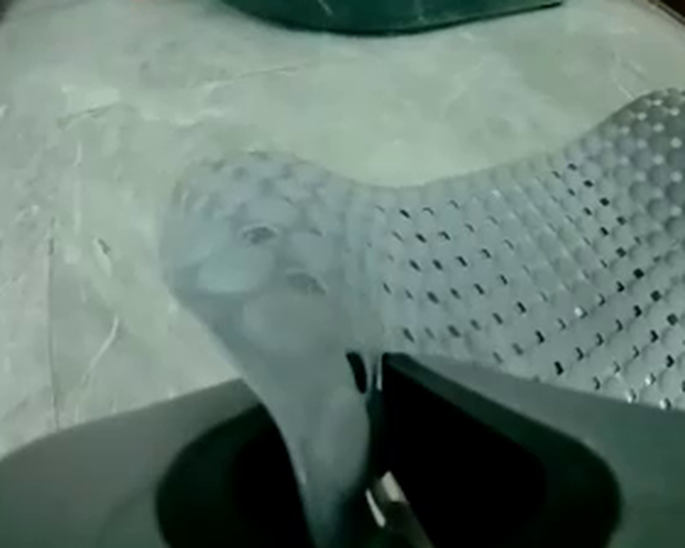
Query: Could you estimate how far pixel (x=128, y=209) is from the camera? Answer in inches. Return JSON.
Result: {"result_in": 11.7}
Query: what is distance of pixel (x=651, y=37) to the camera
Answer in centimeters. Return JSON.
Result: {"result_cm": 58.3}
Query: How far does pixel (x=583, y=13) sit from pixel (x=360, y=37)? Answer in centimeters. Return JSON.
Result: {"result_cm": 58.6}
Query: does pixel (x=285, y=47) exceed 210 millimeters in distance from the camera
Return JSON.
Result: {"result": true}
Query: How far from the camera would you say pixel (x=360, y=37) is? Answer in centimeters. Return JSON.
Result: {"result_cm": 44.0}
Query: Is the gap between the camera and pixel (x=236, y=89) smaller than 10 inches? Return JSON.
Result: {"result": false}
